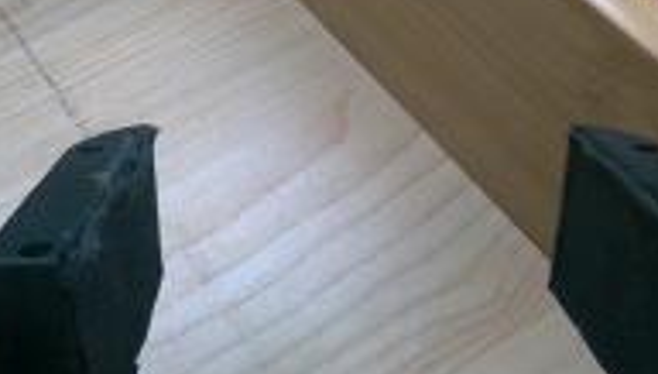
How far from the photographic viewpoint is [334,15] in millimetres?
229

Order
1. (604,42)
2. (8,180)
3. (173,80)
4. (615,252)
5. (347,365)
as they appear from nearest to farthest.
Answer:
(615,252) → (604,42) → (347,365) → (8,180) → (173,80)

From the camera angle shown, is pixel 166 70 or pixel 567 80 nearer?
pixel 567 80

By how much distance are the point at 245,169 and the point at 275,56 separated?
0.140ft

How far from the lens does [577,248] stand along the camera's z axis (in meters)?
0.098

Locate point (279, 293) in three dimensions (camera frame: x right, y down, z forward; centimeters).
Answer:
(-1.3, 2.7, 18.7)

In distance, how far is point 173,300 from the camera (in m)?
0.184

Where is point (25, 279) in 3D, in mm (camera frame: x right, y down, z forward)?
(-29, 9, 70)

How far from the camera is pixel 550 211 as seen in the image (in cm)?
18.6

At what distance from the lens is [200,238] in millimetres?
194

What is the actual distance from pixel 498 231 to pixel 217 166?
0.257 ft

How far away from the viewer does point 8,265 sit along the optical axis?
0.230 feet

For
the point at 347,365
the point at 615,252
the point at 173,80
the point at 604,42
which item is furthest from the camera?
the point at 173,80

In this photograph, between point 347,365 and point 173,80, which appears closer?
point 347,365

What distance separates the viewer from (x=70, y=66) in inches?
8.78

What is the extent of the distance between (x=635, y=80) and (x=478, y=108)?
2.01 inches

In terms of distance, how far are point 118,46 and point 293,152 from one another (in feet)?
0.219

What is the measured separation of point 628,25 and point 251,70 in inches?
4.59

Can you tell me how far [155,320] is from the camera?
0.592ft

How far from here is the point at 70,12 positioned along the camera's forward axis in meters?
0.235

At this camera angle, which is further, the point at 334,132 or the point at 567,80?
the point at 334,132

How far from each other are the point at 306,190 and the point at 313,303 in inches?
1.31

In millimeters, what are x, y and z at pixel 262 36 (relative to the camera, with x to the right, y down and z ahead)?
(-21, -47, 233)
